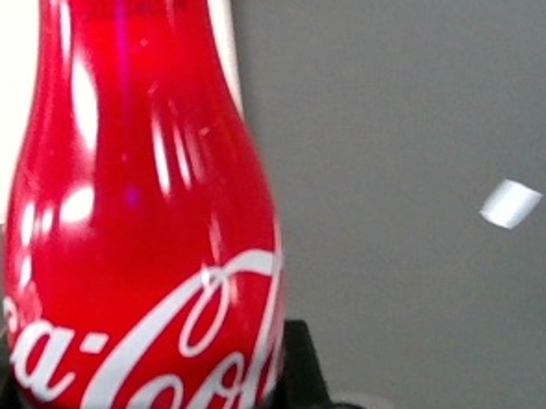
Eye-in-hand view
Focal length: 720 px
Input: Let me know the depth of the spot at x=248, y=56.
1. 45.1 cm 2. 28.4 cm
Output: 1
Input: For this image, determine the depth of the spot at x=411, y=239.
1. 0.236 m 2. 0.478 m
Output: 2
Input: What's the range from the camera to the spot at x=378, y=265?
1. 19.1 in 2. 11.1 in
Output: 1
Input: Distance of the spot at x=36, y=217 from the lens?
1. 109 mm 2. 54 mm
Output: 1
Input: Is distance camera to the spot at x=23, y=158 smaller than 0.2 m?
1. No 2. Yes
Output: 2
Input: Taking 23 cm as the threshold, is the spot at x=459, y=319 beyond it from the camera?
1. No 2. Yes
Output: 2
